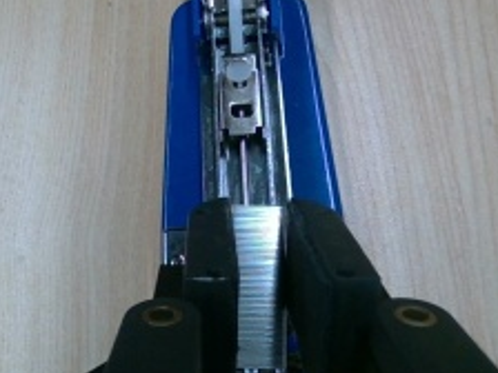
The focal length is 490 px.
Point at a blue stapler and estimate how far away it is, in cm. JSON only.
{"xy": [247, 156], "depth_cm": 13.6}
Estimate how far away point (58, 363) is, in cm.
15.7
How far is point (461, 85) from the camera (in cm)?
16.3
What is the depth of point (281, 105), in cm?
14.1
